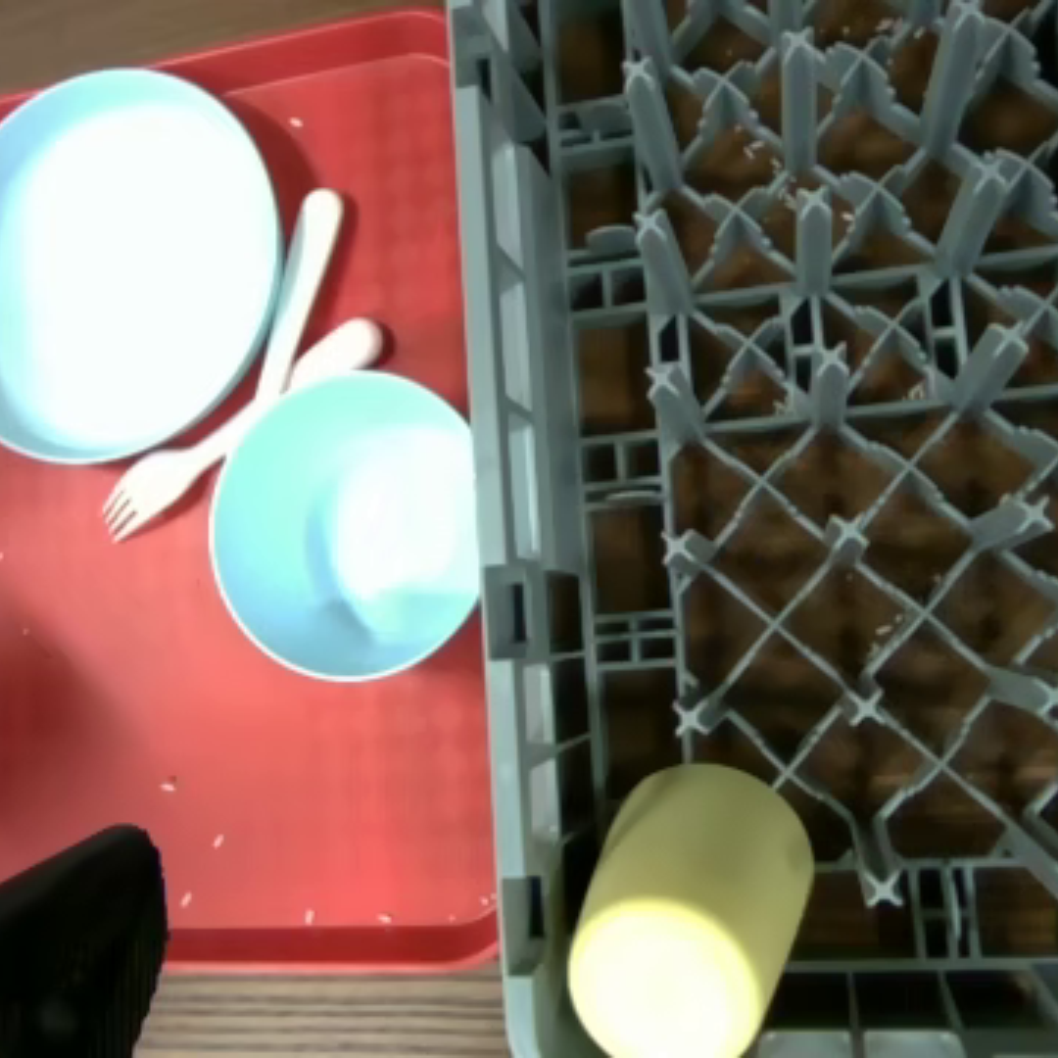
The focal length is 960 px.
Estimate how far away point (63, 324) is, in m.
0.453
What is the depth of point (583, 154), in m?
0.393
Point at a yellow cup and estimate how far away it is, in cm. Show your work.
Position in the image: (709, 868)
Edges: (591, 885), (789, 951)
Size in the image = sqrt((789 - 591)^2 + (951 - 885)^2) = 209 px
Physical size ≈ 6.3 cm
Depth = focal length * physical size / size in the image = 960 * 6.3 / 209 = 28.9 cm
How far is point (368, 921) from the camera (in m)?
0.397
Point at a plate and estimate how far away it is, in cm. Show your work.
Position in the image: (107, 233)
Edges: (102, 72), (102, 459)
Size in the image = 459 - 72 = 387 px
Physical size ≈ 18.2 cm
Depth = focal length * physical size / size in the image = 960 * 18.2 / 387 = 45.1 cm
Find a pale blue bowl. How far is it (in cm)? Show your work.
Position in the image: (342, 515)
Edges: (335, 376), (352, 681)
Size in the image = sqrt((352 - 335)^2 + (681 - 376)^2) = 305 px
Physical size ≈ 12.0 cm
Depth = focal length * physical size / size in the image = 960 * 12.0 / 305 = 37.8 cm
